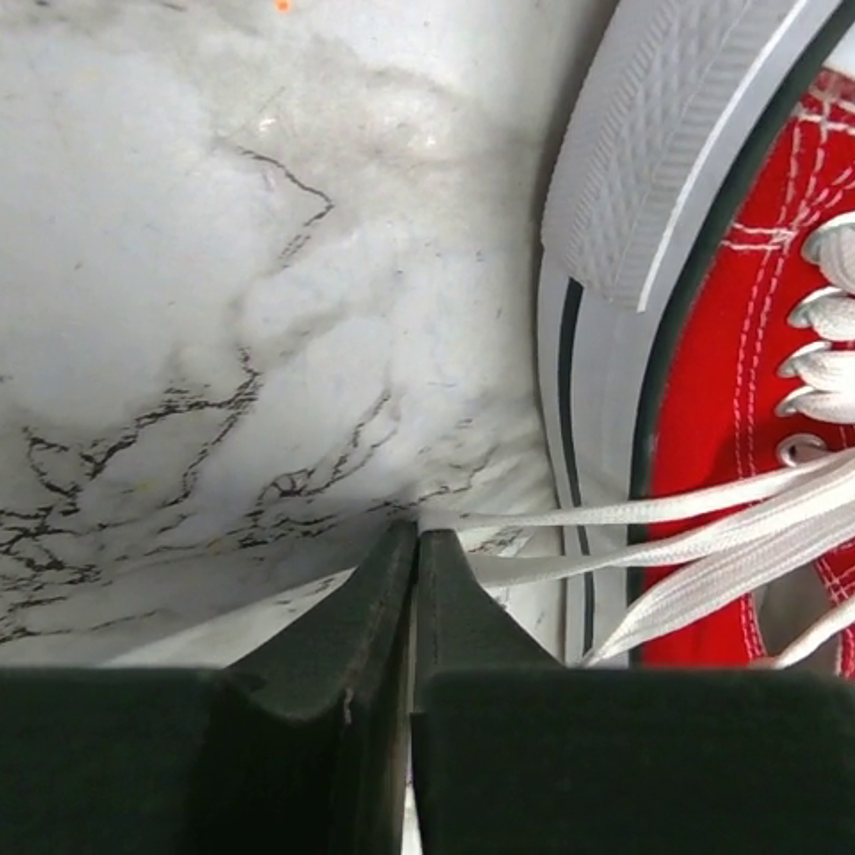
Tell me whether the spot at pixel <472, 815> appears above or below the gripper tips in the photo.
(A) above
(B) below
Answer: (B) below
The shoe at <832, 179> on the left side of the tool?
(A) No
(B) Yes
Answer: (A) No
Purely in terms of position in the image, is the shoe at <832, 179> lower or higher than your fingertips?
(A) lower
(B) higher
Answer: (B) higher
